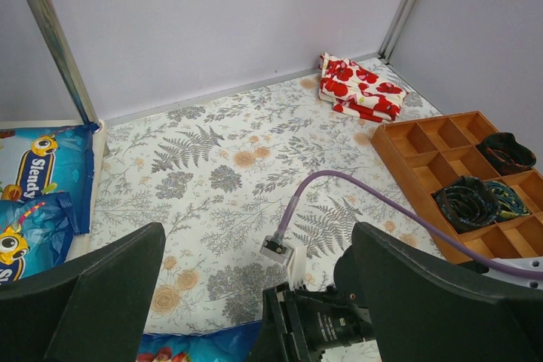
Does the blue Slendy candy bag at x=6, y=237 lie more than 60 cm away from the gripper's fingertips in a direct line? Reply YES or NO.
NO
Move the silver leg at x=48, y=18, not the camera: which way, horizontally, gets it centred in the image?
right
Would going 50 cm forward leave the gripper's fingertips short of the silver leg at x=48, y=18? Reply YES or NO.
NO
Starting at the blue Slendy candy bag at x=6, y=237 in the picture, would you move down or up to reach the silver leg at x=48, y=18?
up
